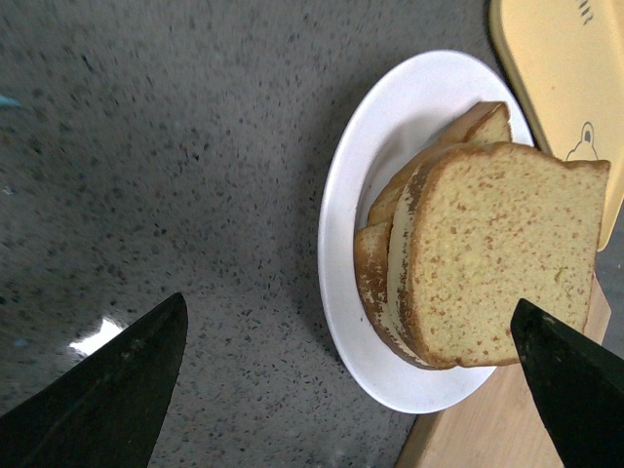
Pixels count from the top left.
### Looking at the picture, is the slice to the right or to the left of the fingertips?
Right

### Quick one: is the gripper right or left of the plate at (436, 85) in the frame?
Left

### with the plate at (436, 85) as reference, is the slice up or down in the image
Down

